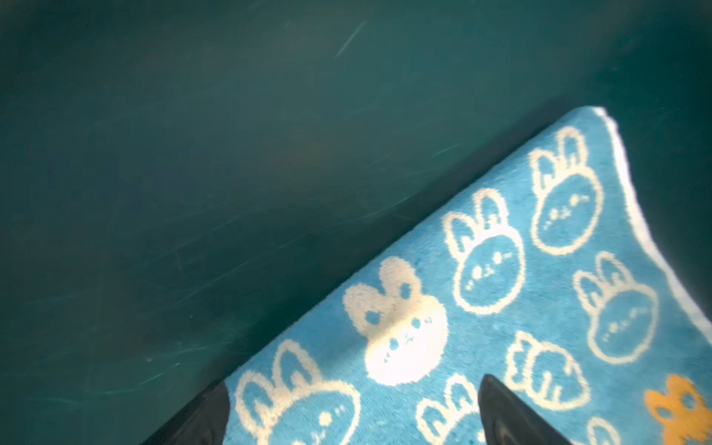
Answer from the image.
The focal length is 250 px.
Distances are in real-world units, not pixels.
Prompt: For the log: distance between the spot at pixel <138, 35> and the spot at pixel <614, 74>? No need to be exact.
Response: Estimated: 270 millimetres.

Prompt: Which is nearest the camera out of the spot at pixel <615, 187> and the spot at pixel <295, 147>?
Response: the spot at pixel <295, 147>

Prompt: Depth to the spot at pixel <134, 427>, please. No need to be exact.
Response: Maybe 121 millimetres.

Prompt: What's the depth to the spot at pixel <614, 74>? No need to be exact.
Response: Around 157 millimetres.

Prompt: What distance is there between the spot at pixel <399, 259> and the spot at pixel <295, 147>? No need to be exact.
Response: Just about 78 millimetres.

